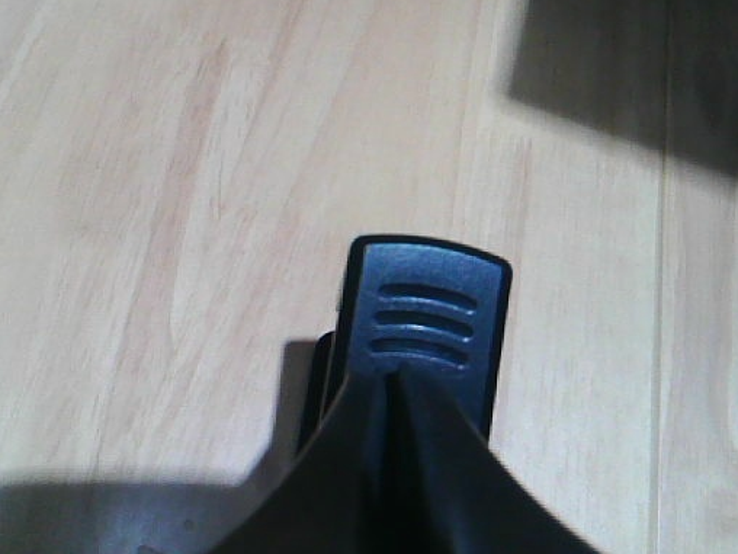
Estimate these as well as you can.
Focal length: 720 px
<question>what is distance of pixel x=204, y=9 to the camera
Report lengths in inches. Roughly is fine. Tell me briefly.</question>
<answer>About 10 inches.</answer>
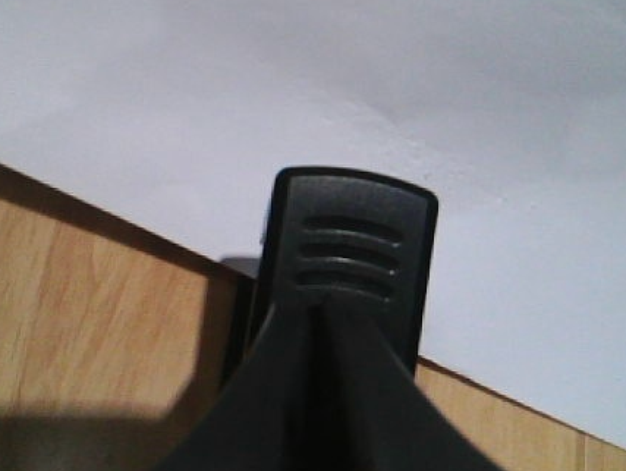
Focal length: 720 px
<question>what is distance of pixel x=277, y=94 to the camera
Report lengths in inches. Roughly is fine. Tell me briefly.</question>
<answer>About 8 inches.</answer>
